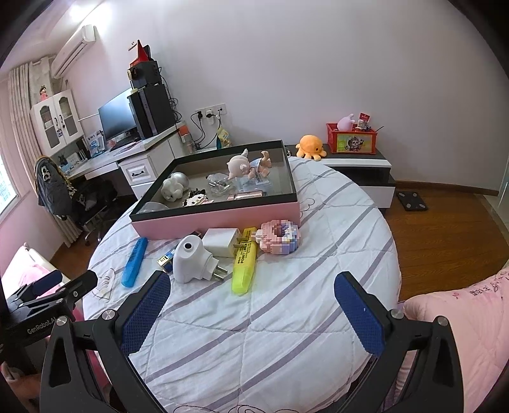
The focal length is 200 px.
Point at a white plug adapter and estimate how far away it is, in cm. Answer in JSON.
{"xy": [192, 258], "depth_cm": 21.9}
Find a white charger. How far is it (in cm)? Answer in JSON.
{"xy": [221, 241], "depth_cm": 25.9}
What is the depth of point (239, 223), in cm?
28.5
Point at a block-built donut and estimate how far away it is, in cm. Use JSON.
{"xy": [280, 237], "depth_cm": 24.4}
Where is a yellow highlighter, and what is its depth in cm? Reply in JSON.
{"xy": [243, 265], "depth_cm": 23.4}
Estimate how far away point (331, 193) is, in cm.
32.6
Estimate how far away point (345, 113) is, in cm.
115.2
